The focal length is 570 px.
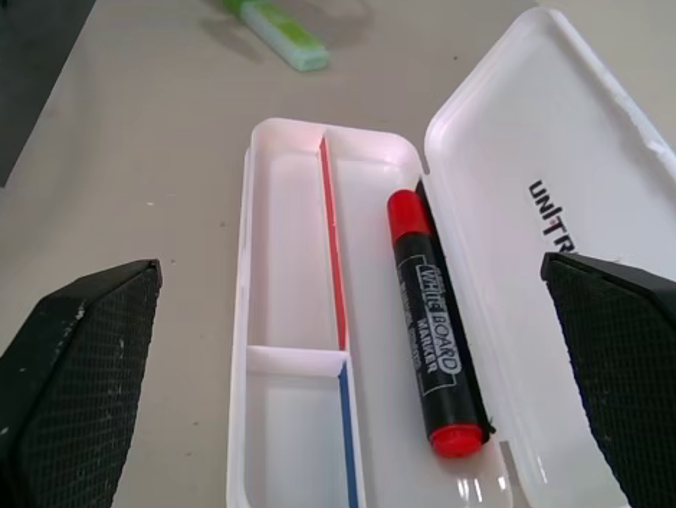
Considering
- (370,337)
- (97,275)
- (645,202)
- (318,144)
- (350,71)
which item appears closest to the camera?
(97,275)

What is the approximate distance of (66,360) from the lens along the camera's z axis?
0.209 ft

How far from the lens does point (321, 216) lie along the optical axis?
0.272 meters

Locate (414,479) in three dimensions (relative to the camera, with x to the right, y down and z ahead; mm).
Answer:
(25, 75, 193)

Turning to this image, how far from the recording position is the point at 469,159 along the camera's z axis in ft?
0.898

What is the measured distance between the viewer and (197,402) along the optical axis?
0.651ft

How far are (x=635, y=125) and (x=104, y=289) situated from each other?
7.14 inches

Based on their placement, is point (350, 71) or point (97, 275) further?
point (350, 71)

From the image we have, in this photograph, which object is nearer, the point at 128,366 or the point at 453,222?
the point at 128,366

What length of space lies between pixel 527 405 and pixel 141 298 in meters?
0.159

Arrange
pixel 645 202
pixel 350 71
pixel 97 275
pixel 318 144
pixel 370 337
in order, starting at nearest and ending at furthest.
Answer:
pixel 97 275
pixel 645 202
pixel 370 337
pixel 318 144
pixel 350 71

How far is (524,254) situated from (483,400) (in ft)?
0.193

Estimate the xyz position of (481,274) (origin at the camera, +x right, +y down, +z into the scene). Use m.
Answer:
(0.060, 0.008, 0.244)

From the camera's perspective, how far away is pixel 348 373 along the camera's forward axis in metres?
0.204

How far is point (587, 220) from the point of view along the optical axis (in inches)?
8.04

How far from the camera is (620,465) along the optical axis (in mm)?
82

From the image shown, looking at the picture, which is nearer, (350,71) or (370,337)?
(370,337)

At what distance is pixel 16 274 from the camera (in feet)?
0.718

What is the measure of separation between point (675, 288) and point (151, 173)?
24.3cm

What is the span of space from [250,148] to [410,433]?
5.90 inches

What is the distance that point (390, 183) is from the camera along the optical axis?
0.981 feet

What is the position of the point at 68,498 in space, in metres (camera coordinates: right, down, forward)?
(-0.031, 0.028, 0.064)

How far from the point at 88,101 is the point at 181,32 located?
0.103 metres
